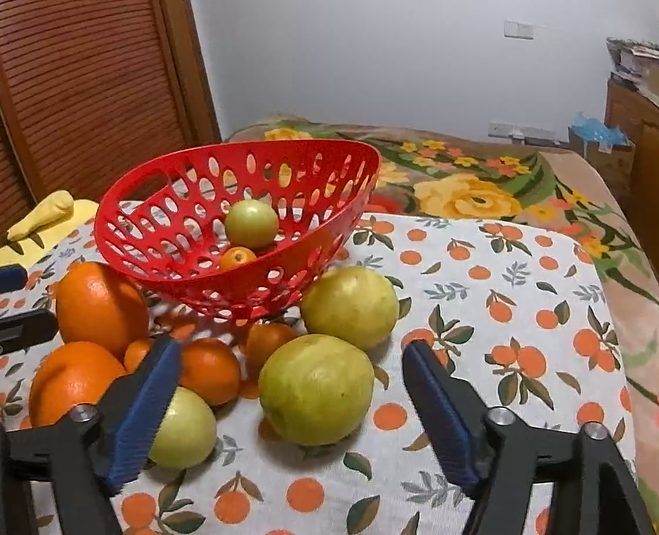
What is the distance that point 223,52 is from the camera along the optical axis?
6.565 feet

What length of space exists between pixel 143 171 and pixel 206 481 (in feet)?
0.96

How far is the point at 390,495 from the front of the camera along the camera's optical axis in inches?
6.64

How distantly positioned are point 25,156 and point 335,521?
1.02 meters

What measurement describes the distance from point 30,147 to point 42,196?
0.468ft

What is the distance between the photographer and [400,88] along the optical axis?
190.1 centimetres

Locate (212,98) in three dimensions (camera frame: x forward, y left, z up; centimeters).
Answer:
(221.8, 80.3, 117.9)

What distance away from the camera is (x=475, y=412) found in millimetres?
81

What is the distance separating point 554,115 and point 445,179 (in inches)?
52.27

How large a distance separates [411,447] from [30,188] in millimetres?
1020

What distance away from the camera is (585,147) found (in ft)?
4.28

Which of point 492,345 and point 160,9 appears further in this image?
point 160,9

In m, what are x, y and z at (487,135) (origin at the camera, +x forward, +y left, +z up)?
(1.915, -0.972, 0.771)

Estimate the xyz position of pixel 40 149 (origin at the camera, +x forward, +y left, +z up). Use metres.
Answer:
(0.695, 0.771, 0.312)

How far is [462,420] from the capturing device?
0.255 feet

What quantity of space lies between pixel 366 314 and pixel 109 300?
0.587 ft

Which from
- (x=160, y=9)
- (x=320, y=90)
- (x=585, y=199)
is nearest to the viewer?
(x=585, y=199)

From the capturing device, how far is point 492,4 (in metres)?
1.39

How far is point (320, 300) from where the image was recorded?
0.735ft

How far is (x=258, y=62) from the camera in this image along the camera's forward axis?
6.583ft

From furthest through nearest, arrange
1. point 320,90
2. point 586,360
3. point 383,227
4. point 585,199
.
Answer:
point 320,90
point 585,199
point 383,227
point 586,360

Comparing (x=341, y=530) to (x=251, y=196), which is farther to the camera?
(x=251, y=196)

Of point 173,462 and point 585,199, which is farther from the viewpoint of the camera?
point 585,199
